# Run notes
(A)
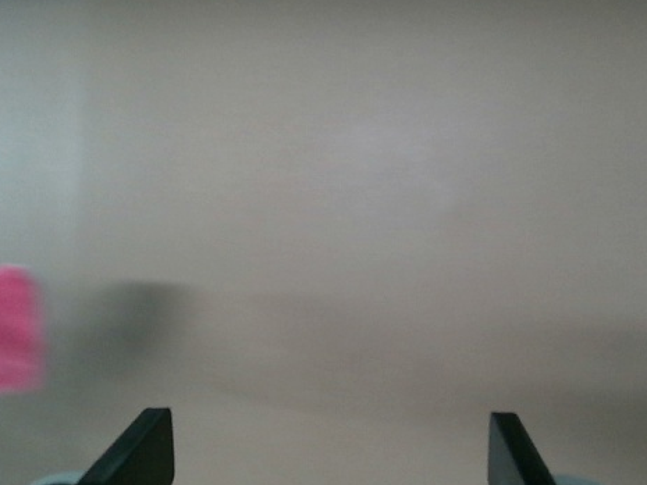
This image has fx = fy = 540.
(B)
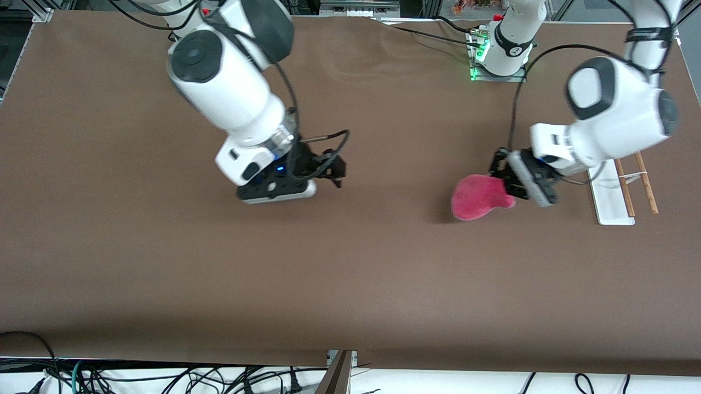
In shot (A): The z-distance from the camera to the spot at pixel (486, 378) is 50.3 centimetres.
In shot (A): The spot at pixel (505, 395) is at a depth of 49.6 centimetres.
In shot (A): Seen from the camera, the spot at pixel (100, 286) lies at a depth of 67.6 centimetres.
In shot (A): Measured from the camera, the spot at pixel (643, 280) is 44.6 centimetres away.
